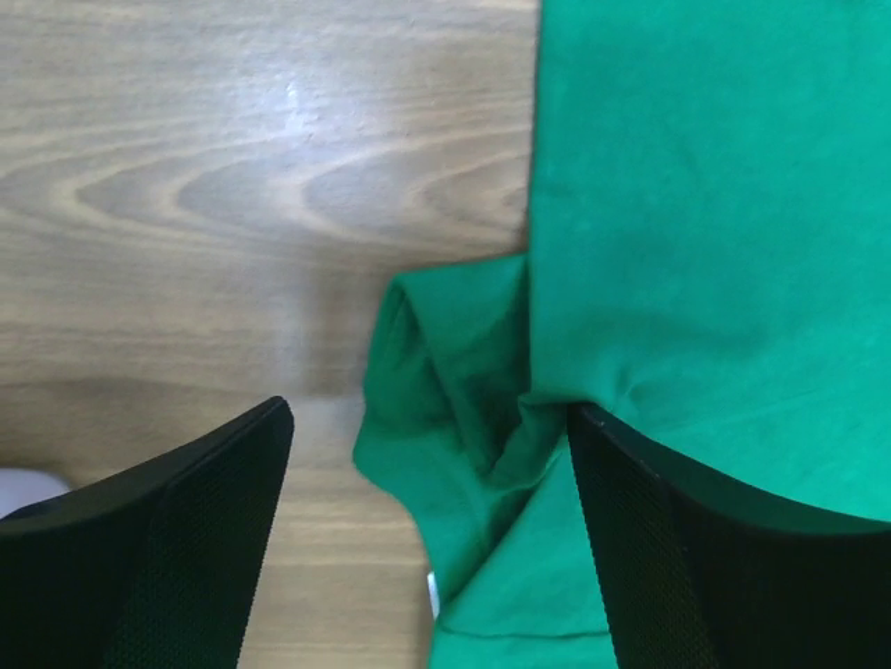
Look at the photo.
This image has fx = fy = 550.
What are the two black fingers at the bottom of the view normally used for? They are normally used for grasping and holding objects.
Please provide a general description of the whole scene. A piece of green fabric, folded and creased near its left edge, lies on a brown surface with a wood-grain pattern. Two dark gripper fingers extend into the view from the bottom, one at the left and one at the right. Part of a smooth, whitish object is visible at the lower left edge.
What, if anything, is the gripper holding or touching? The gripper is open and has nothing clasped between its fingers, although the right finger overlaps the green fabric and may be touching it.
How far away is the tiny white scrap at [432, 593] from the hand's fingertips? 9.5 centimetres from the fingertips.
